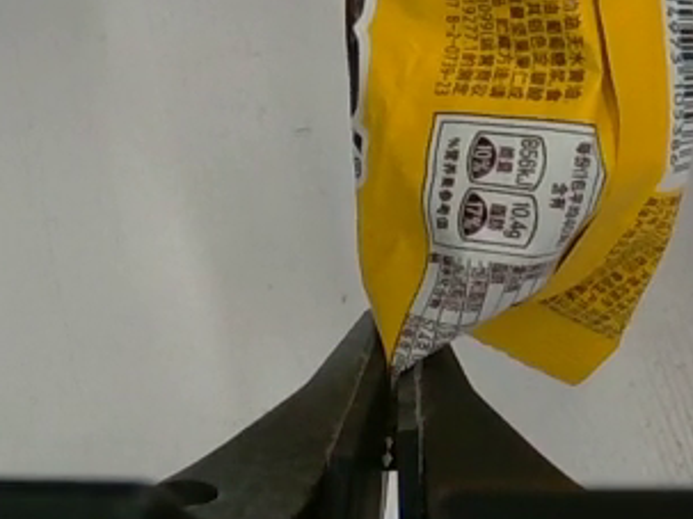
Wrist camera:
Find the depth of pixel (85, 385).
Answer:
34.6 cm
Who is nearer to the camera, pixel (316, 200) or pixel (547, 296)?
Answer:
pixel (547, 296)
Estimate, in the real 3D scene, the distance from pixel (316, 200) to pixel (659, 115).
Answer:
22.6 cm
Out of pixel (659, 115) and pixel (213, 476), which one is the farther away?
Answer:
pixel (659, 115)
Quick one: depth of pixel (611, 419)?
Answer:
29.1 cm
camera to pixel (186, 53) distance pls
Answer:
36.5 cm
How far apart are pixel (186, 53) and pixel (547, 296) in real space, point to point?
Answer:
27.2 cm
